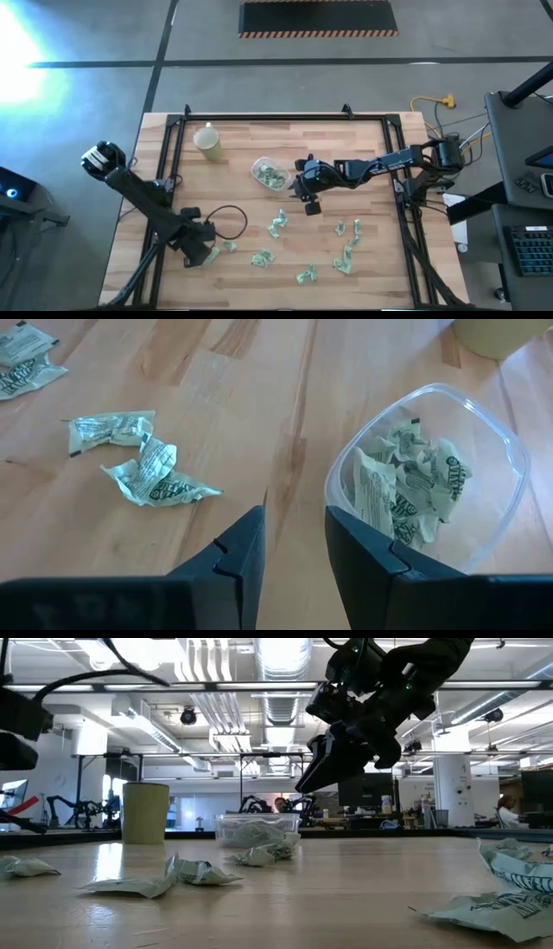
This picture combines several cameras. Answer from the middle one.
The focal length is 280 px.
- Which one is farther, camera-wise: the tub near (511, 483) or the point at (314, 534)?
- That would be the tub near (511, 483).
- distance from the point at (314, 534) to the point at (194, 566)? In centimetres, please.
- I'd say 13.6 centimeters.
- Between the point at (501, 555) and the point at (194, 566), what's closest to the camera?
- The point at (194, 566) is closer.
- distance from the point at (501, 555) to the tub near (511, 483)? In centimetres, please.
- That's roughly 7.1 centimeters.
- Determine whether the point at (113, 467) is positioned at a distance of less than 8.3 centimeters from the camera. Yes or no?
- No.
